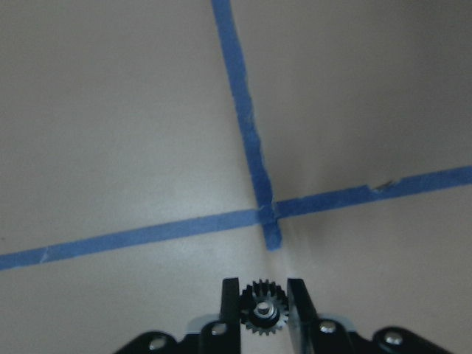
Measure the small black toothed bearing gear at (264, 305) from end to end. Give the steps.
Physical size ≈ 2.0 cm
Opposite edges: (264, 282), (264, 332)
Apparent size = 332 - 282 = 50 px
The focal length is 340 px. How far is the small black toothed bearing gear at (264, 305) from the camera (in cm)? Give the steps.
Depth = focal length × physical size / apparent size = 340 × 2.0 / 50 = 13.6 cm
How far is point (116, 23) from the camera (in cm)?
17.9
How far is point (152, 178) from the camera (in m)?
0.193
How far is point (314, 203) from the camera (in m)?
0.186
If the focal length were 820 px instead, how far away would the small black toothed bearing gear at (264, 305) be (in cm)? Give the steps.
Depth = focal length × physical size / apparent size = 820 × 2.0 / 50 = 32.8 cm
